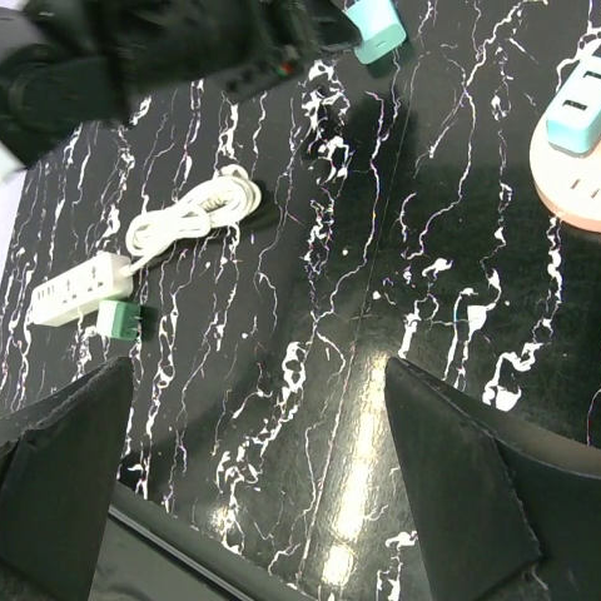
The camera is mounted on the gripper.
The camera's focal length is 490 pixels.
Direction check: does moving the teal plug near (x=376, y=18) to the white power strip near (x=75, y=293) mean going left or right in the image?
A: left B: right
A

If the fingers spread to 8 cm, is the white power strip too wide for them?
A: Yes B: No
B

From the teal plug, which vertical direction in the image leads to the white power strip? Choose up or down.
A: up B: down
B

